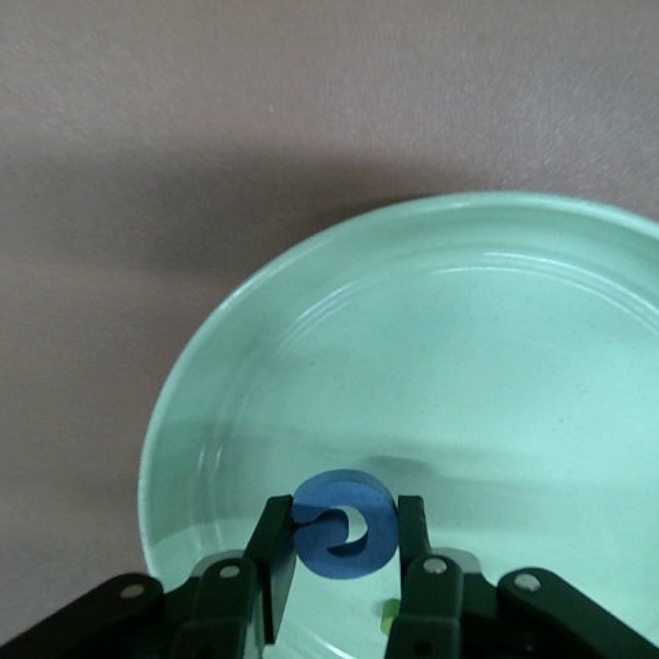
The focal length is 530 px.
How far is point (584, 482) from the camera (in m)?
0.167
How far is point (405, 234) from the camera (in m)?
0.137
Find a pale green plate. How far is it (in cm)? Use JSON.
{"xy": [555, 385], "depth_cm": 15.9}
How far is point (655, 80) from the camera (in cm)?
13.9
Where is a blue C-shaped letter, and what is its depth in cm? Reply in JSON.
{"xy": [345, 522], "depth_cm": 15.0}
